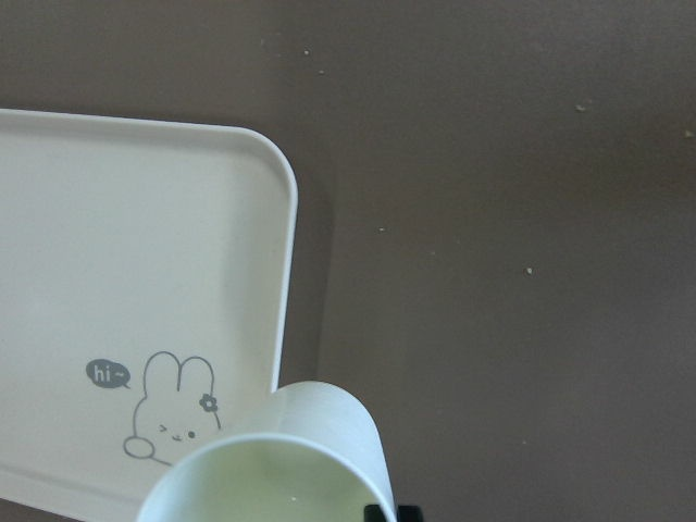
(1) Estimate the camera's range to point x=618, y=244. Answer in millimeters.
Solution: 227
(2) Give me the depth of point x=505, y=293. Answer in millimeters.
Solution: 238
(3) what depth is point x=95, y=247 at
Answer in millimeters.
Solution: 284
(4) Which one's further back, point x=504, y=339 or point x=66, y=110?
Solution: point x=66, y=110
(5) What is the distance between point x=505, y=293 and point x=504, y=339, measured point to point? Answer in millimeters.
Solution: 22
